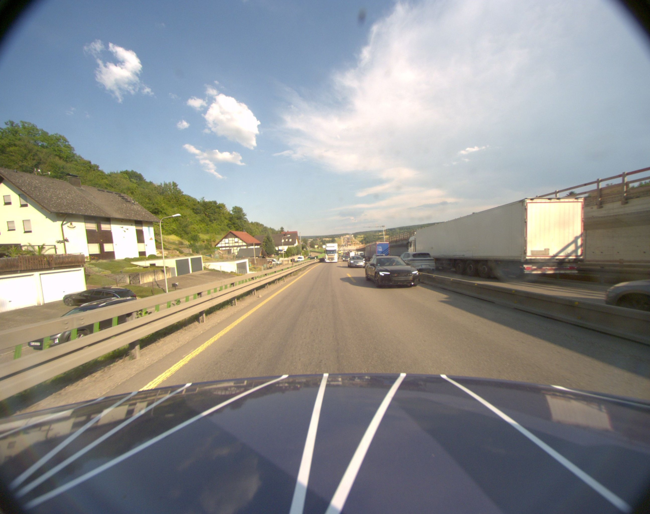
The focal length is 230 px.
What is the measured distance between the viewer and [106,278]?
23.1 meters

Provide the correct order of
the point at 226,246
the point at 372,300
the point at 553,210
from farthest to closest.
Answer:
the point at 226,246 > the point at 553,210 > the point at 372,300

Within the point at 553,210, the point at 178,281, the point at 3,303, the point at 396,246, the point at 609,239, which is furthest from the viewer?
the point at 396,246

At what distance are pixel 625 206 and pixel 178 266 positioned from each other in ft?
130

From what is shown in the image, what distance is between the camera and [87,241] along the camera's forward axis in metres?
27.1

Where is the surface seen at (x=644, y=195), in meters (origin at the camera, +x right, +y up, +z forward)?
(15.84, 3.16, 11.35)

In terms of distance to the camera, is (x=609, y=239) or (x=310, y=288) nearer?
(x=310, y=288)

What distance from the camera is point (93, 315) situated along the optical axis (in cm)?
1170

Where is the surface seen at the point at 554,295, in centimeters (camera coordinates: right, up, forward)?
(849, -134, 850)

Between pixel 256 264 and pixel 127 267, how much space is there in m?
20.0

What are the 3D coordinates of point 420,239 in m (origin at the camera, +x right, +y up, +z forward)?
(9.39, 1.99, 22.72)

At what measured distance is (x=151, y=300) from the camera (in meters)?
20.1

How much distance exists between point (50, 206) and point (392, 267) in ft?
114

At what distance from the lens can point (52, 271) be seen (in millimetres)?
17905

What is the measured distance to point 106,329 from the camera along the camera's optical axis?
3206mm

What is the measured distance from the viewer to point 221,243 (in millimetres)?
66650

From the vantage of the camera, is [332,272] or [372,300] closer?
[372,300]

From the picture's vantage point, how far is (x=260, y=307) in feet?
24.8

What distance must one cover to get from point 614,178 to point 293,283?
18476 millimetres

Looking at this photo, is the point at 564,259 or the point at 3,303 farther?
the point at 3,303

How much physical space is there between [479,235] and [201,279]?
30.5m

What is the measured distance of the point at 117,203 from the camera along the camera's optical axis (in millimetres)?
33240

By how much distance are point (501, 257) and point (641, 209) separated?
716 centimetres
